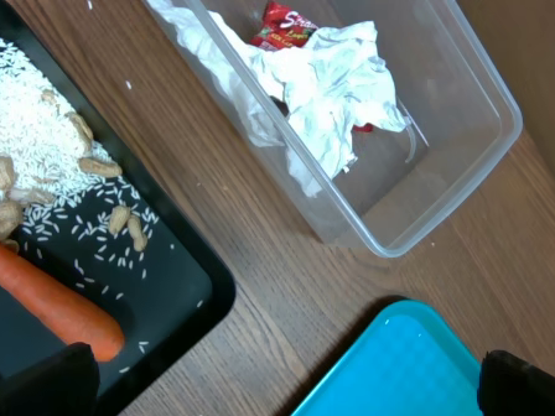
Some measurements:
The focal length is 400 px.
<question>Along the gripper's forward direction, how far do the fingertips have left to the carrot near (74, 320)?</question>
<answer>13.8 cm more.</answer>
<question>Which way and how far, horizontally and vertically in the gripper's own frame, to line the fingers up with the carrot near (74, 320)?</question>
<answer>Shift 14.2 cm to the left and 10.1 cm down.</answer>
